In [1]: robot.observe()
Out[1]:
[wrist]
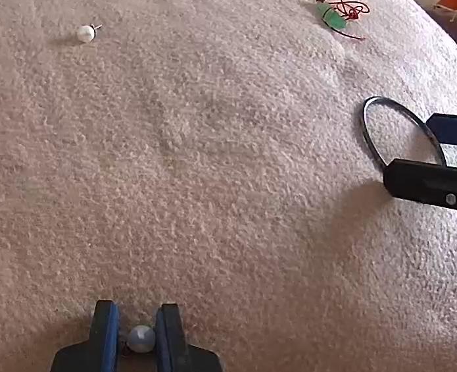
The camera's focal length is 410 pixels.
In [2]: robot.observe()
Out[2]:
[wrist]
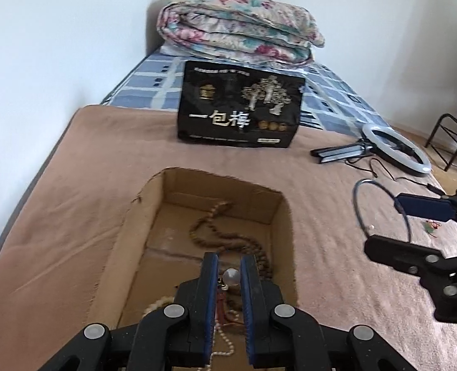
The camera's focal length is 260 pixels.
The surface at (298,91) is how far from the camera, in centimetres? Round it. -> 47
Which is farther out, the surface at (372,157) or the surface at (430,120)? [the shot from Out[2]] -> surface at (430,120)
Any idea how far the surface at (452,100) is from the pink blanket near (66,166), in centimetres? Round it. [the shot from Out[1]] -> 29
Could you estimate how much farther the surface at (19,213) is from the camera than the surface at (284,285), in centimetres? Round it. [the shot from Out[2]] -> 4
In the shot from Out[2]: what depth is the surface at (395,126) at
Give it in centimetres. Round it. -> 181
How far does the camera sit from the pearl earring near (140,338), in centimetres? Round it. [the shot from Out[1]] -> 11
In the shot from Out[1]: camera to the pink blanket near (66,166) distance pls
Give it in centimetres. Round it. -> 14
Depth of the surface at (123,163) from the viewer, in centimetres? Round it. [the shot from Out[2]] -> 40
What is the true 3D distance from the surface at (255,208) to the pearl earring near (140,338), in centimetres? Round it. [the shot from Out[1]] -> 7
